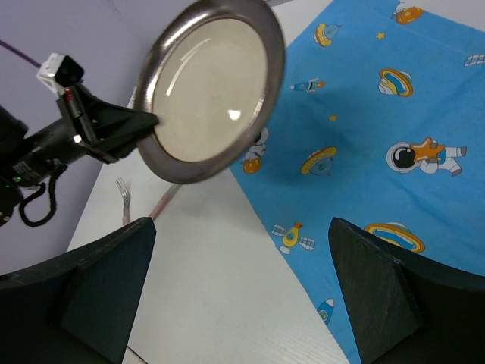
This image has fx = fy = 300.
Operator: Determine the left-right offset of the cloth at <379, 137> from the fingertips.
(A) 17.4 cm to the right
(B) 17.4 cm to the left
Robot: (A) 17.4 cm to the right
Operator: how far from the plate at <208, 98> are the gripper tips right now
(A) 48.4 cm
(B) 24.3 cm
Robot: (B) 24.3 cm
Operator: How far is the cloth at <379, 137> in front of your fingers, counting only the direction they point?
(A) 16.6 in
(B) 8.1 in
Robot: (B) 8.1 in
